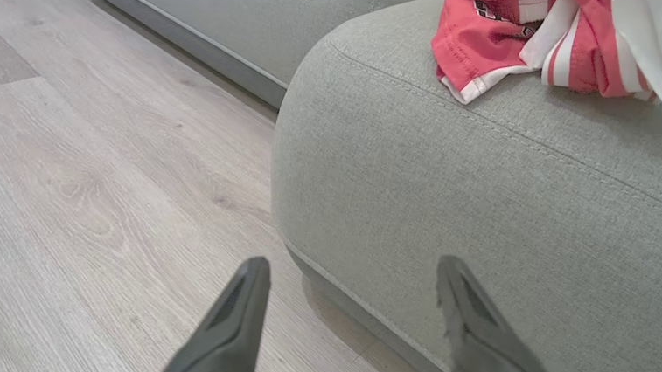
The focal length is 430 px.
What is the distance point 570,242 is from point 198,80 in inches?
36.69

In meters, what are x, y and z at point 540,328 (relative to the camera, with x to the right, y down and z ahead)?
(0.153, 0.104, 0.294)

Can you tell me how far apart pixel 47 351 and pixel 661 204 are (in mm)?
600

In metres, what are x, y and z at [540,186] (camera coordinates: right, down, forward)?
(0.140, 0.000, 0.276)

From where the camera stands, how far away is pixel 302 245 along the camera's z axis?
0.47 m

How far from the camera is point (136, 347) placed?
49.6cm

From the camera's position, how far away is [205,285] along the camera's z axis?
1.879 ft

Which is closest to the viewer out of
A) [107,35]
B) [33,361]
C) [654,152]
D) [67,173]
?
[654,152]

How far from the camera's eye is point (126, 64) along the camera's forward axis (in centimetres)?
105.6

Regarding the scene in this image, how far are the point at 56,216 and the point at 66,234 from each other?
46mm

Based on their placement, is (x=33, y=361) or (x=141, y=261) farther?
(x=141, y=261)

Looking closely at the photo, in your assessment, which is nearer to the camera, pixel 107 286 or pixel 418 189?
pixel 418 189

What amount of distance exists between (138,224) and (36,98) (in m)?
0.45

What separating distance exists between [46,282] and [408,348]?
464 millimetres

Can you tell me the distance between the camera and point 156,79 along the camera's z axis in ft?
3.32

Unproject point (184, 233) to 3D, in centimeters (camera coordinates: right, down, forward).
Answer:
(-21.7, 7.1, 64.5)

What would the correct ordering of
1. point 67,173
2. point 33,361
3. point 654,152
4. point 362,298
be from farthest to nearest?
point 67,173 > point 33,361 > point 362,298 > point 654,152

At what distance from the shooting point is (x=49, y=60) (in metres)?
1.03

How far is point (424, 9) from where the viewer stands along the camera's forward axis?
43.4 centimetres

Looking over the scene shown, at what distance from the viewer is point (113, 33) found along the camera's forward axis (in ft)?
3.88

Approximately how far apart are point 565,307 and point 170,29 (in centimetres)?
103.2

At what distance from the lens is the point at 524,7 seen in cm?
30.9
